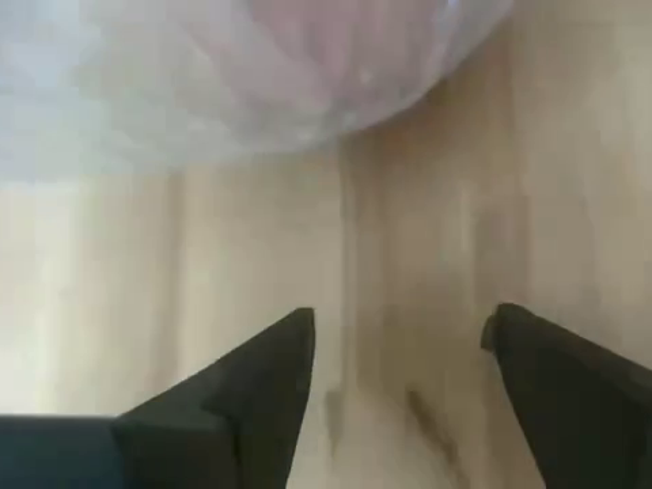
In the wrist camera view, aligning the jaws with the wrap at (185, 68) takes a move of three inches left and two inches up.
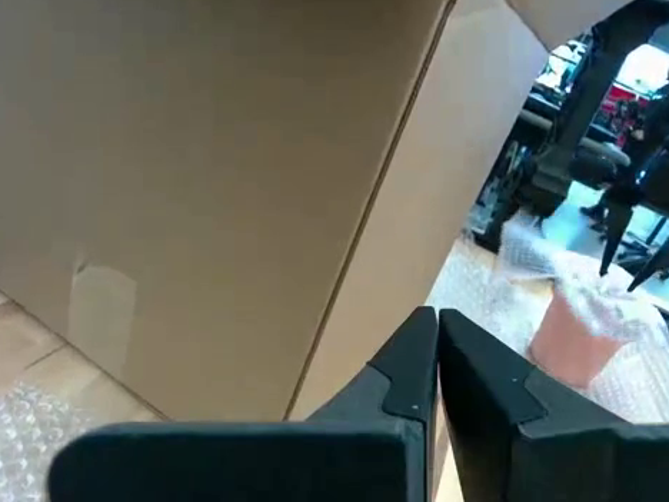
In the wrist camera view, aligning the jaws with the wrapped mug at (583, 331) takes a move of seven inches right and seven inches down.
